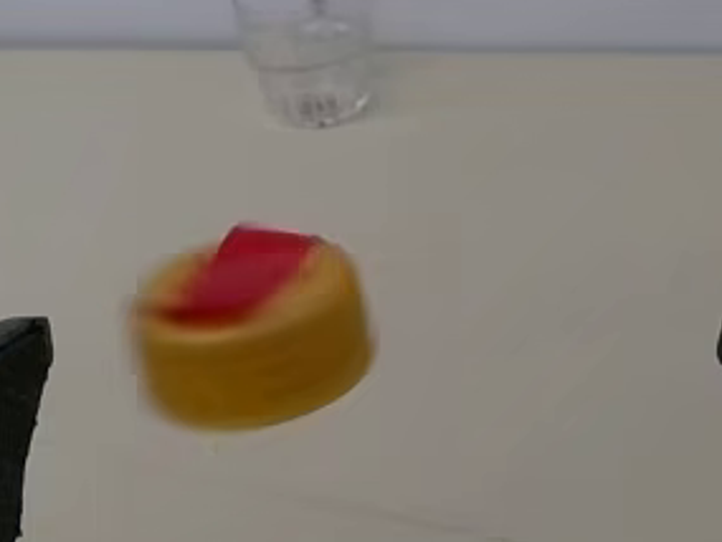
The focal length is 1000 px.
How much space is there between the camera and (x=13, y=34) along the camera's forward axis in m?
0.789

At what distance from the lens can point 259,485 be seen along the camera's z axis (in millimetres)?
370

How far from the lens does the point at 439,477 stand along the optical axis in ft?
1.191

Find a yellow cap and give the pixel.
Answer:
(247, 330)

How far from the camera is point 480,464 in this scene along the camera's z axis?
365mm

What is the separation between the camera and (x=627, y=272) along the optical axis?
44.5 centimetres
